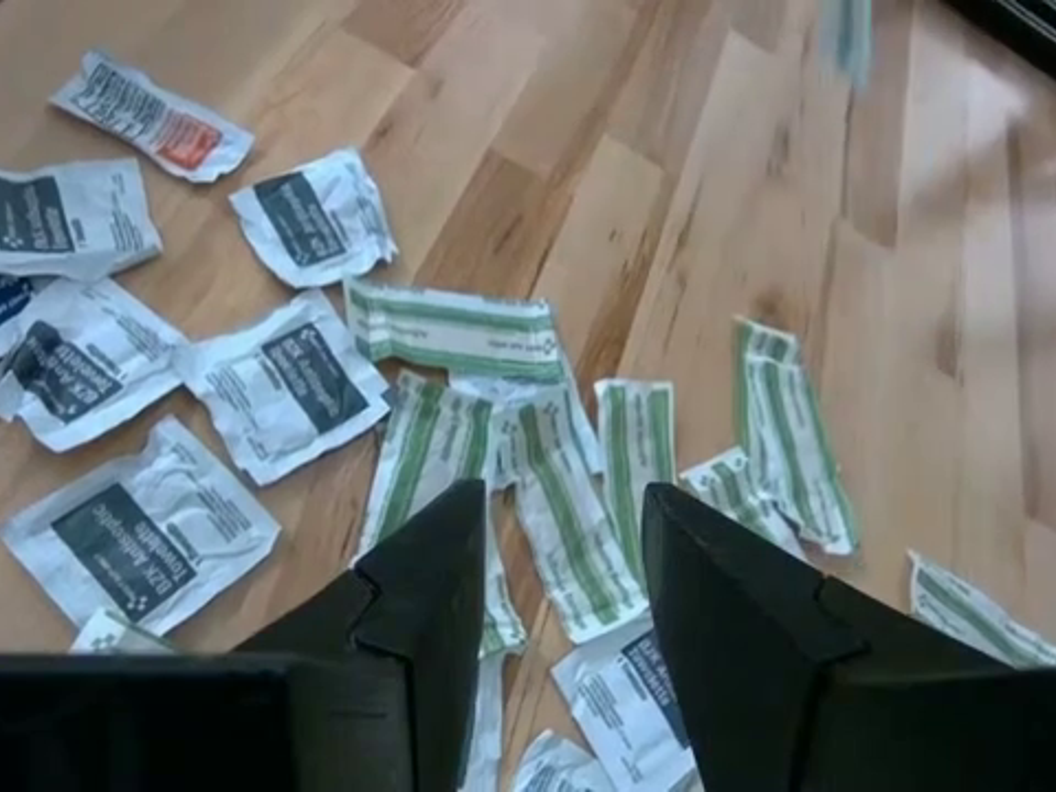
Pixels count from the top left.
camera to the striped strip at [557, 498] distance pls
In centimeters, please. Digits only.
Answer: 25.2
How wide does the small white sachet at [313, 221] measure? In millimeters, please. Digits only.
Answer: 53
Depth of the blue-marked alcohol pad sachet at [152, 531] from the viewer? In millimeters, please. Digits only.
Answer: 200
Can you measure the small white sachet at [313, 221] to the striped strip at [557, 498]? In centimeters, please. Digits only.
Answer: 13.5
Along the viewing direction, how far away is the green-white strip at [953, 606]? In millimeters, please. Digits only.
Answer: 300
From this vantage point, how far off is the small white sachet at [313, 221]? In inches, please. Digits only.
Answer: 10.3
